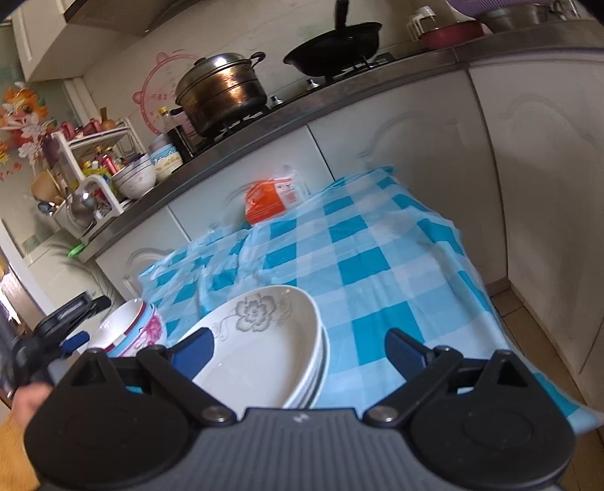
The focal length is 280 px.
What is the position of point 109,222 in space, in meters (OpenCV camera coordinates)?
(-0.534, -0.120, 0.660)

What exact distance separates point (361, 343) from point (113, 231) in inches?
28.86

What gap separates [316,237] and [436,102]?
15.73 inches

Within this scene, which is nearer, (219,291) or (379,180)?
(219,291)

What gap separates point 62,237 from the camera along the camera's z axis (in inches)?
27.37

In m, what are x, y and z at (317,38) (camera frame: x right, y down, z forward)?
(0.039, -0.526, 0.502)

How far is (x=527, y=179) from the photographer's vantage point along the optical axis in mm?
413

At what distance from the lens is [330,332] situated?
23.9 cm

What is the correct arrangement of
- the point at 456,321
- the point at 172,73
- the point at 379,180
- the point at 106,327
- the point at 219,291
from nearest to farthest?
the point at 456,321
the point at 106,327
the point at 219,291
the point at 379,180
the point at 172,73

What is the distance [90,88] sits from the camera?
33.21 inches

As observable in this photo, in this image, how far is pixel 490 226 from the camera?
610mm

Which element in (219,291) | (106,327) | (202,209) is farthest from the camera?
(202,209)

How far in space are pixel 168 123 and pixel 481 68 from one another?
2.885ft

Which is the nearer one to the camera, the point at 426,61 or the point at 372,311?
the point at 372,311

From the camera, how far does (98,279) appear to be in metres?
0.795

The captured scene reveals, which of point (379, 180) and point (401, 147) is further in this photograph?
point (401, 147)

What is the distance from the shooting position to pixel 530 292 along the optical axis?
21.85 inches

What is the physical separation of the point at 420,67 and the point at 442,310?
0.489m

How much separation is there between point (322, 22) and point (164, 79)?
2.129 feet

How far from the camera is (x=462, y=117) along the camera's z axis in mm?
479

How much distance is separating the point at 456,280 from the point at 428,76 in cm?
47.4

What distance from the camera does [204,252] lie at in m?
0.592

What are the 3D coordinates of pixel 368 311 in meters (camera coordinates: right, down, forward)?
(0.058, 0.039, 0.240)
